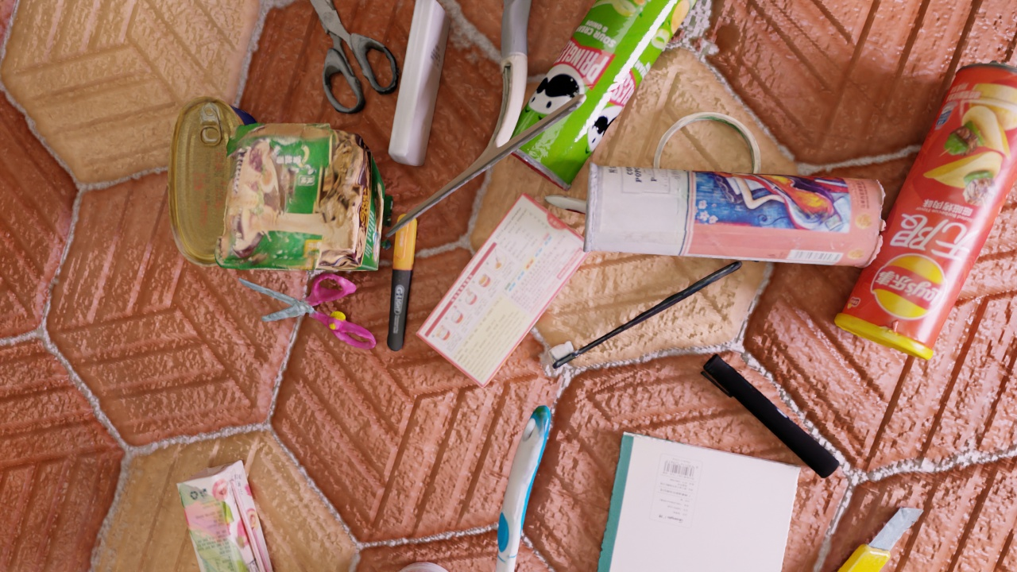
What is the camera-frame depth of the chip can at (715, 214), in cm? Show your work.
Edges: (585, 211), (882, 226)
True span parallel to the image plane ≈ 23.0 cm
Span in pixels = √((882 − 585)² + (226 − 211)²) = 297 px
Focal length ≈ 730 px
Depth = focal length × true span / span in pixels = 730 × 23.0 / 297 = 56.5 cm
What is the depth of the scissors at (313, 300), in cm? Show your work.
Edges: (239, 279), (375, 345)
True span parallel to the image plane ≈ 13.2 cm
Span in pixels = √((375 − 239)² + (345 − 279)²) = 151 px
Depth = focal length × true span / span in pixels = 730 × 13.2 / 151 = 63.8 cm
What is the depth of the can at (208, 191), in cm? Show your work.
Edges: (223, 101), (180, 252)
True span parallel to the image plane ≈ 14.2 cm
Span in pixels = √((223 − 180)² + (252 − 101)²) = 157 px
Depth = focal length × true span / span in pixels = 730 × 14.2 / 157 = 66.0 cm
